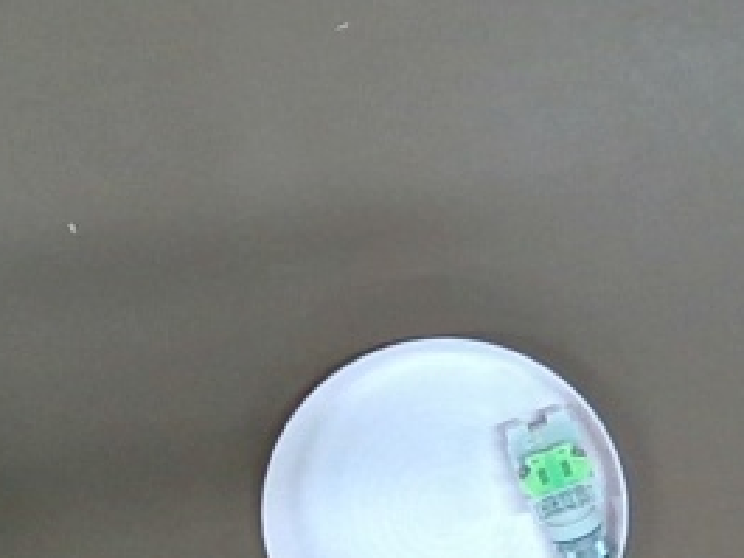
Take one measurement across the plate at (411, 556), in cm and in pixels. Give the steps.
Real size ~ 18.4 cm
Opposite edges: (262, 513), (627, 513)
Size in the image = 627 - 262 = 365 px
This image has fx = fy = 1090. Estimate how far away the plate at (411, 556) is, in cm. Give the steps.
Depth = focal length * real size / size in the image = 1090 * 18.4 / 365 = 54.9 cm
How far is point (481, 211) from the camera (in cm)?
54.3
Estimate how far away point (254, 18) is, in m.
0.525
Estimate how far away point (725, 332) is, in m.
0.555
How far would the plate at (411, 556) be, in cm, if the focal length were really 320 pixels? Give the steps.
Depth = focal length * real size / size in the image = 320 * 18.4 / 365 = 16.1 cm
